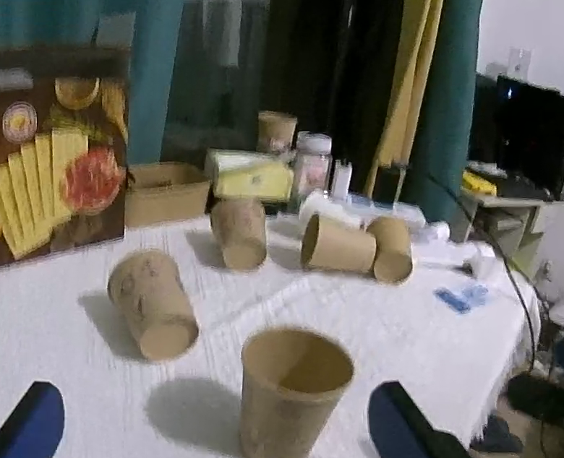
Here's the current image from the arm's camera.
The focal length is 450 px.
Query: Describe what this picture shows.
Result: Several brown cups, some upright and some tipped over, are scattered on a white-covered table with boxes and a jar towards the back and curtains behind it.
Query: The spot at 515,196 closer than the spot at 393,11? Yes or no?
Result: No.
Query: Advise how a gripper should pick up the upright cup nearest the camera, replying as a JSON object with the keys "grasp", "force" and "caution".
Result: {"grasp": "Close the fingers on opposite sides of the cup's outer wall", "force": "gentle", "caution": "Avoid squeezing hard, as the thin wall could crumple, and keep it upright while lifting"}
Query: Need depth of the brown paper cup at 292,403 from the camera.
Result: About 0.250 m.
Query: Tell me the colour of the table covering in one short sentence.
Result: The table covering is white.
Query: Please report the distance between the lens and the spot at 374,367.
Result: About 0.419 m.
